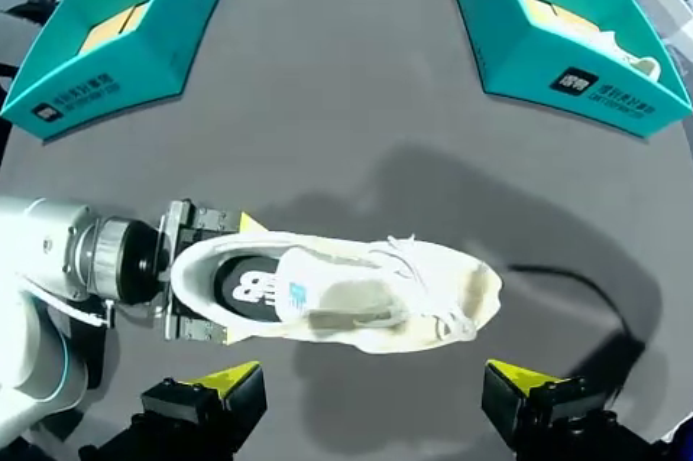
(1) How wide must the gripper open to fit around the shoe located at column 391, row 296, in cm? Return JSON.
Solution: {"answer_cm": 8.1}
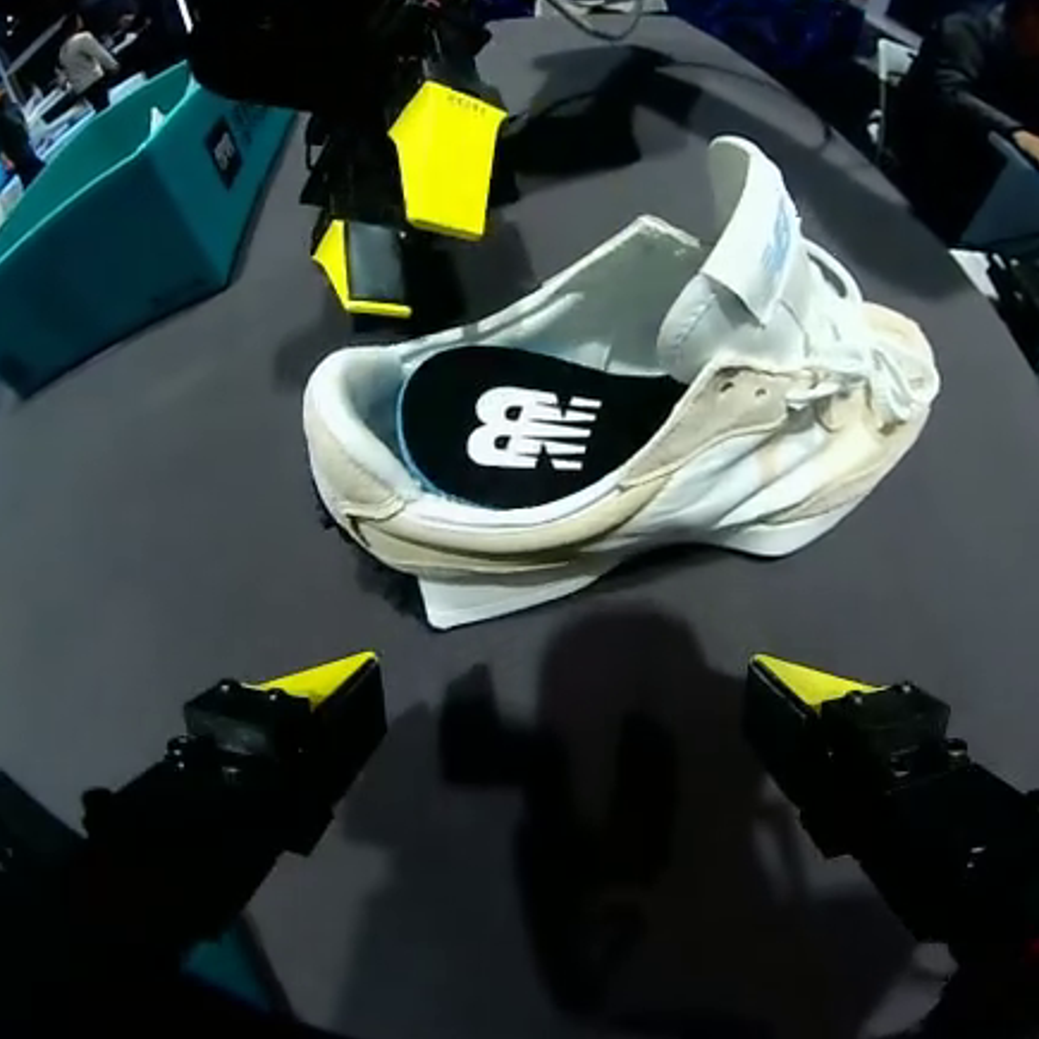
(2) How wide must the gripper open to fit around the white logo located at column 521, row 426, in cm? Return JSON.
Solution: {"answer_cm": 3.6}
